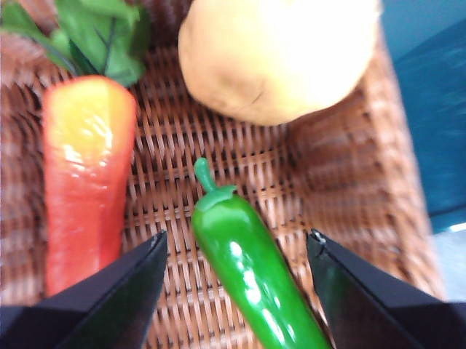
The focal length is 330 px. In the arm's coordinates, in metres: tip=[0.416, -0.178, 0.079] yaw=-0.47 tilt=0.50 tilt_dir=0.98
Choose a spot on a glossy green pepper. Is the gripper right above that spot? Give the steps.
Glossy green pepper: at (251, 269)
Spot straight below the gripper: (237, 249)
Gap right in the image ~ 0.007 m
Gap up in the image ~ -0.009 m
Image right, in the arm's axes = (cos(yaw), sin(yaw)) = (cos(-0.47), sin(-0.47)) = (0.892, -0.453)
Image up, in the arm's axes = (-sin(yaw), cos(yaw)) = (0.453, 0.892)
Move = gap right * image right + gap up * image up = 0.007 * (0.892, -0.453) + (-0.009) * (0.453, 0.892) = (0.002, -0.011) m
New position = tip + move = (0.416, -0.178) + (0.002, -0.011) = (0.418, -0.189) m
Distance to move = sqrt(0.002**2 + (-0.011)**2) = 0.011 m
Lined up (within 0.02 m)? 0.011 < 0.02, so yes
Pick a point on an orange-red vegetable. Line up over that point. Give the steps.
Orange-red vegetable: at (84, 174)
Spot straight below the gripper: (237, 249)
Gap right in the image ~ -0.066 m
Gap up in the image ~ 0.033 m
Image right, in the arm's axes = (cos(yaw), sin(yaw)) = (cos(-0.47), sin(-0.47)) = (0.892, -0.453)
Image up, in the arm's axes = (-sin(yaw), cos(yaw)) = (0.453, 0.892)
Move = gap right * image right + gap up * image up = -0.066 * (0.892, -0.453) + 0.033 * (0.453, 0.892) = (-0.044, 0.059) m
New position = tip + move = (0.416, -0.178) + (-0.044, 0.059) = (0.372, -0.119) m
Distance to move = sqrt((-0.044)**2 + 0.059**2) = 0.074 m
Lined up to begin with (within 0.02 m)? 0.074 >= 0.02, so no
